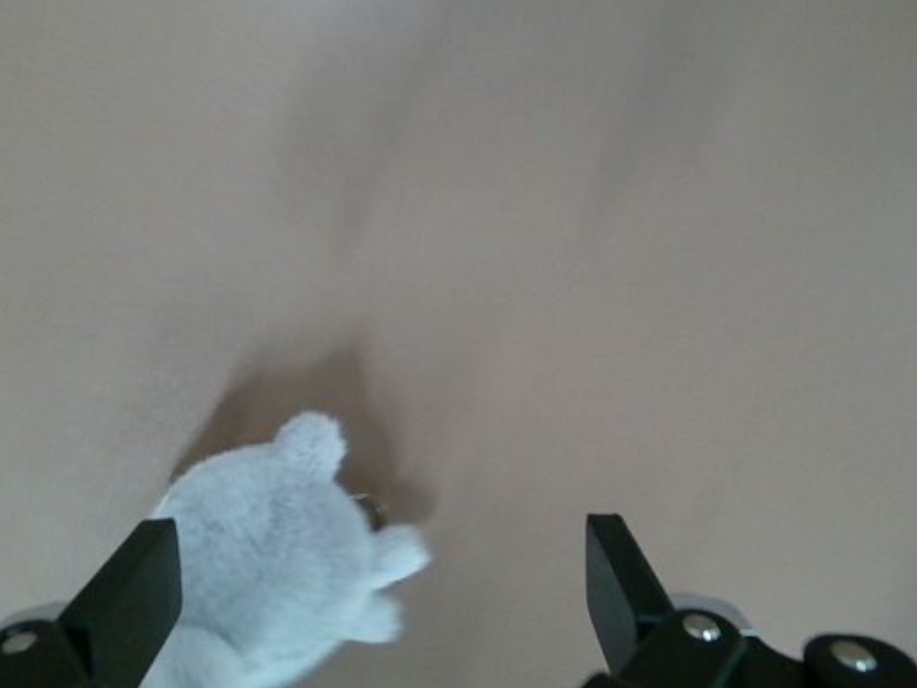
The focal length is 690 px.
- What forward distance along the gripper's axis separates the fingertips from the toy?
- 1.8 inches.
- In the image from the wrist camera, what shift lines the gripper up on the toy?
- 1.3 inches to the left, 1.5 inches down.
